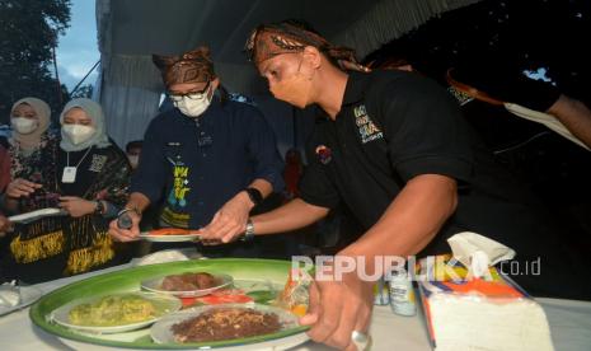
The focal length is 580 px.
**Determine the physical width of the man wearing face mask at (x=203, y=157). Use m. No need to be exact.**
The physical width of the man wearing face mask at (x=203, y=157) comes out to 0.5 meters.

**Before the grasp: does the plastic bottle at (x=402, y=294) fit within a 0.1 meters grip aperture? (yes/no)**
Yes

